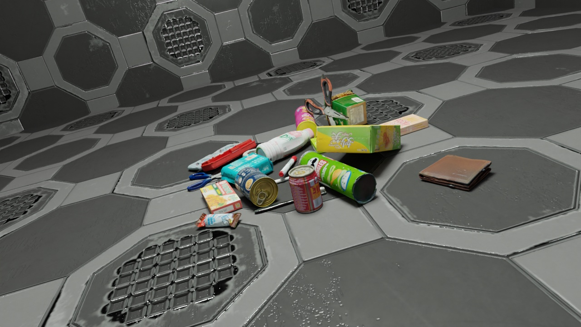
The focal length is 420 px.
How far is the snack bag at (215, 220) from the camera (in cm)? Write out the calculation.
Opposite edges: (197, 220), (239, 220)
True span ≈ 9.8 cm
Span in the image = 239 - 197 = 42 px
Depth = focal length · true span / span in the image = 420 · 9.8 / 42 = 98.0 cm
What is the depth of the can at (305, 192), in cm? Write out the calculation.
Opposite edges: (300, 165), (311, 212)
True span ≈ 11.1 cm
Span in the image = √((311 - 300)² + (212 - 165)²) = 48 px
Depth = focal length · true span / span in the image = 420 · 11.1 / 48 = 97.1 cm
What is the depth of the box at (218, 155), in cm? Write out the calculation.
Opposite edges: (191, 170), (251, 139)
True span ≈ 22.5 cm
Span in the image = √((251 - 191)² + (170 - 139)²) = 68 px
Depth = focal length · true span / span in the image = 420 · 22.5 / 68 = 139.0 cm
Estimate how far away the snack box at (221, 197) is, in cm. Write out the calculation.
Opposite edges: (216, 182), (228, 213)
True span ≈ 8.7 cm
Span in the image = √((228 - 216)² + (213 - 182)²) = 33 px
Depth = focal length · true span / span in the image = 420 · 8.7 / 33 = 110.7 cm
